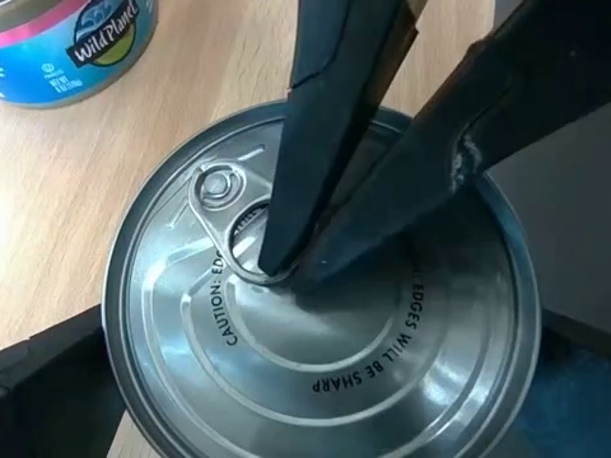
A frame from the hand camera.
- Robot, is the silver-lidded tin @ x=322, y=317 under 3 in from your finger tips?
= yes
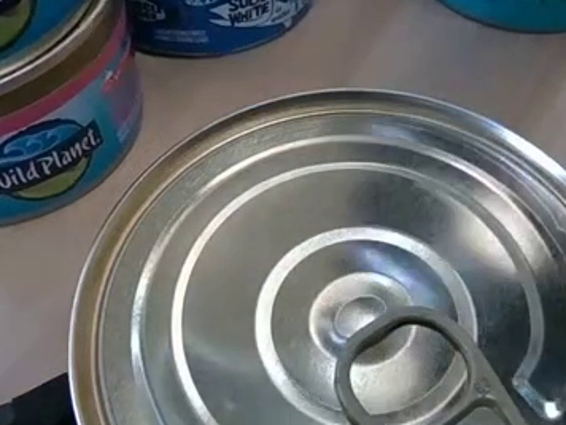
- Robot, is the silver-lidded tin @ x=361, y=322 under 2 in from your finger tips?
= yes
